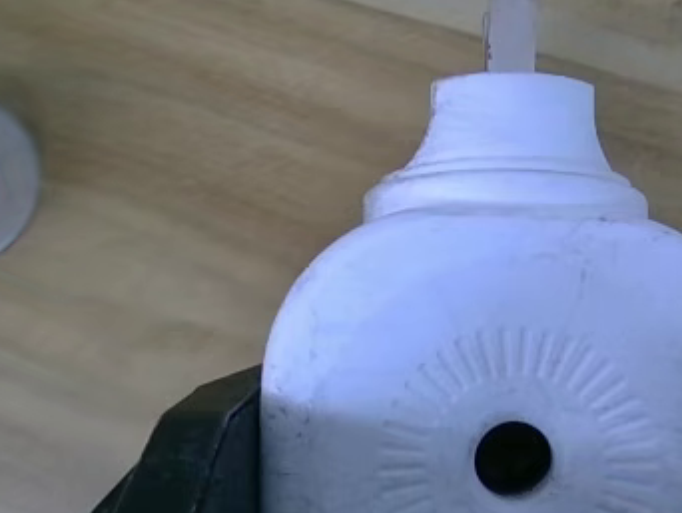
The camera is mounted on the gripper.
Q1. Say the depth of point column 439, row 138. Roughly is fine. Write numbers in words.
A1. nine centimetres

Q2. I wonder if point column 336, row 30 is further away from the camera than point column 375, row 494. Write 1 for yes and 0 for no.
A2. 1

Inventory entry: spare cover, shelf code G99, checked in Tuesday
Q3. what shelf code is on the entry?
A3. The shelf code is G99.

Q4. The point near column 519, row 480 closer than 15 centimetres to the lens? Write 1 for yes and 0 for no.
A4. 1

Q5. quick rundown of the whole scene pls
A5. A white rounded plastic housing with a dark round hole and raised radial ridges fills the lower right, with a pale cord-like piece coming out of its neck at the top. A black angular part sits against its left side. The background is a wood-grain surface, with part of a grey rounded object at the left edge.

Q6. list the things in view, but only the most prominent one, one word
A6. Housing

